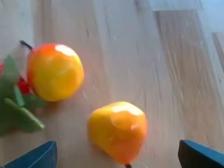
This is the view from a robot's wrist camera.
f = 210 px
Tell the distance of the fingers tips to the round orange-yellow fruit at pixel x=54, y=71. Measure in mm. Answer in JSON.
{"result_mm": 53}
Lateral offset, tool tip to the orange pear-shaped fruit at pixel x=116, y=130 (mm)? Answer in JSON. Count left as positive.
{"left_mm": 4}
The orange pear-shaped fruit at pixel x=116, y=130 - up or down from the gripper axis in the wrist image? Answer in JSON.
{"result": "up"}
